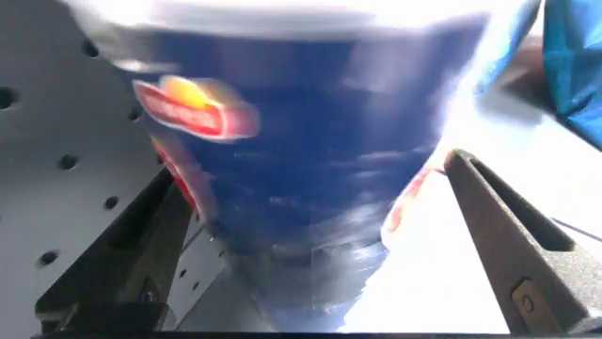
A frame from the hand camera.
**Question:** I want the depth gap: how far behind pixel (130, 152) is pixel (458, 326), in cm?
**Answer:** 6.5 centimeters

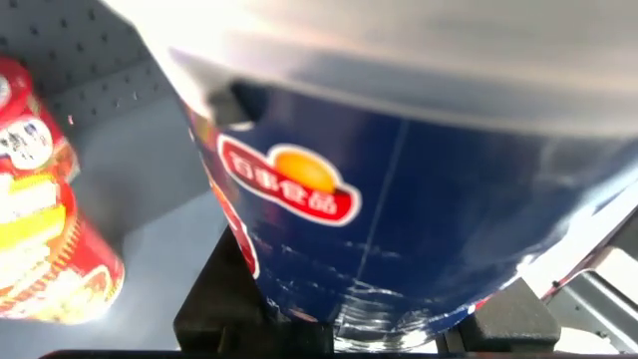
**Question:** I want the depth gap: how far behind pixel (28, 289) is pixel (107, 199), in cm?
**Answer:** 12.3 centimeters

